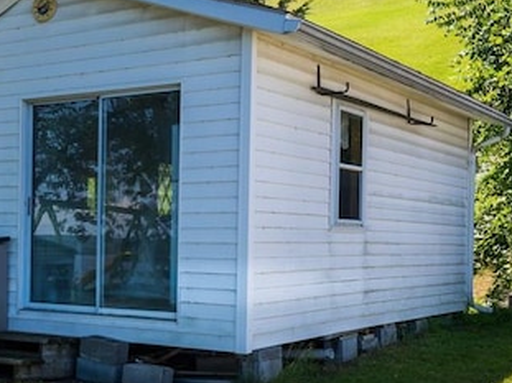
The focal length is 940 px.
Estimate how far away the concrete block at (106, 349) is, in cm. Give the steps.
Edges: (78, 345), (128, 355)
Real size ≈ 41.2 cm
Apparent size = √((128 − 78)² + (355 − 345)²) = 51 px
Distance from the camera = focal length × real size ÷ apparent size = 940 × 41.2 ÷ 51 = 759.4 cm
